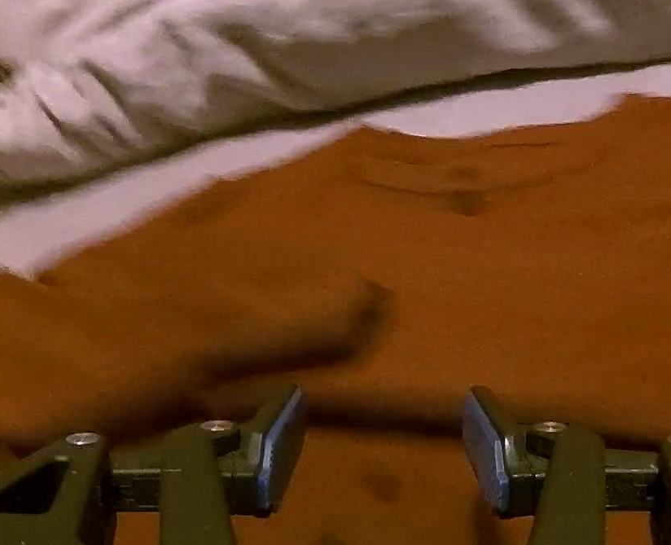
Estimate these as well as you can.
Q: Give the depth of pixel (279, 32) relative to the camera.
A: 45.3 centimeters
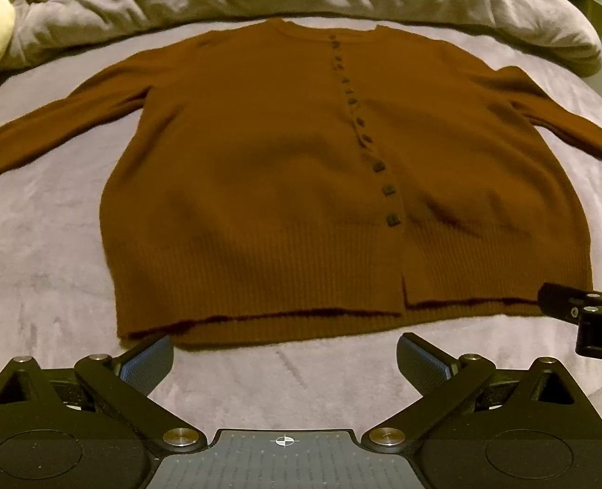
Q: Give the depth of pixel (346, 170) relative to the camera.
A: 28.7 centimeters
